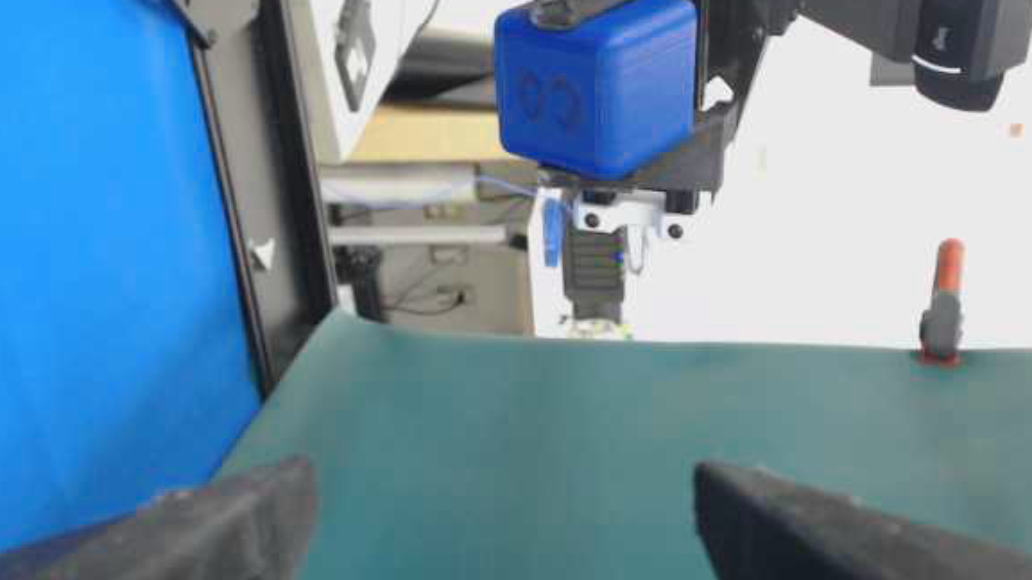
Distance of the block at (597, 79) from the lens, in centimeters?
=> 29.3 cm
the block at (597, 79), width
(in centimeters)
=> 5.6 cm
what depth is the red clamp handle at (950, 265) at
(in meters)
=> 0.965 m
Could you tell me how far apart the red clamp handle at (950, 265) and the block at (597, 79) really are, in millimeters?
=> 750 mm
